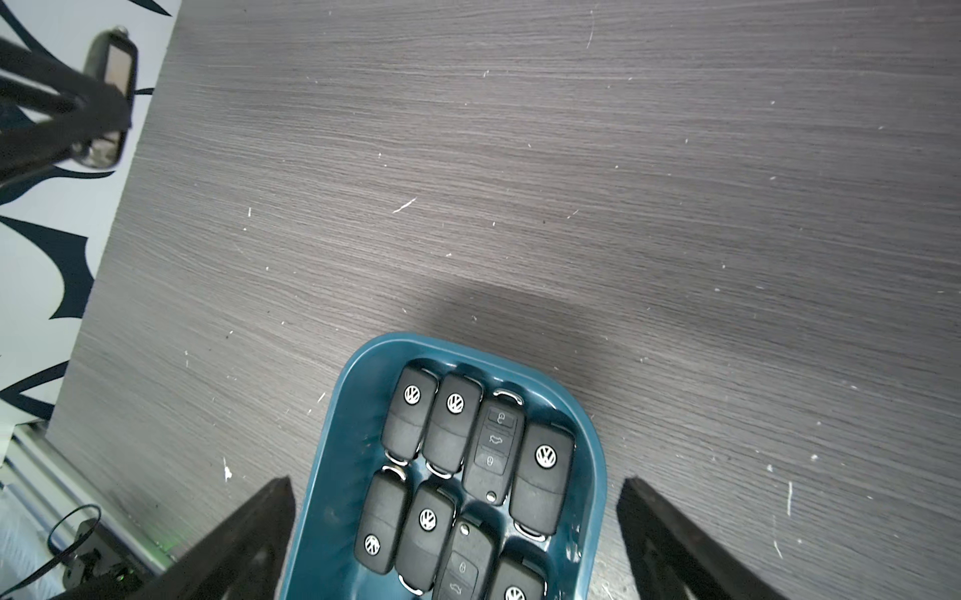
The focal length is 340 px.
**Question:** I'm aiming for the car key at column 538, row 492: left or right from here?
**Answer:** right

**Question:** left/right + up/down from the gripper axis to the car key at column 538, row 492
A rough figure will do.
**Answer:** right 2 in; down 4 in

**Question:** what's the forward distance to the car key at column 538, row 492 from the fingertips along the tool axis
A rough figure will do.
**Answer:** 3 in

